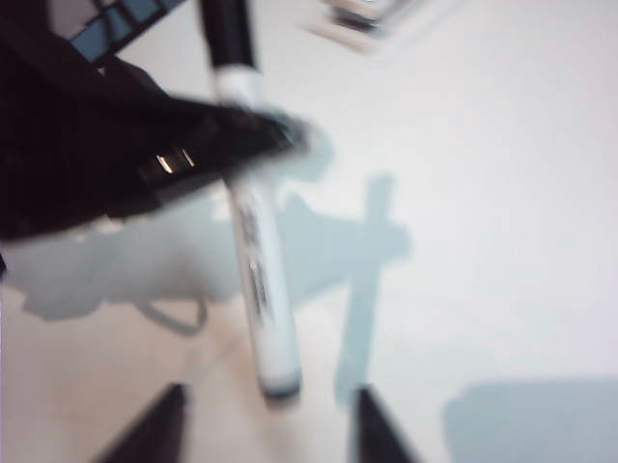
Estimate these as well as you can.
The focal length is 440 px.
**Which way is the marker at (226, 16), left or right of the gripper jaws?**
To center on the marker at (226, 16), the arm must translate left.

**tcp to the marker at (226, 16) along the approach axis, how far**
The approach-axis offset between the TCP and the marker at (226, 16) is 3.4 inches.

**My camera shows the marker at (226, 16); should I move up or down in this frame to point straight at it?**
From the wrist cam's viewpoint, getting the tool on the marker at (226, 16) means going up.

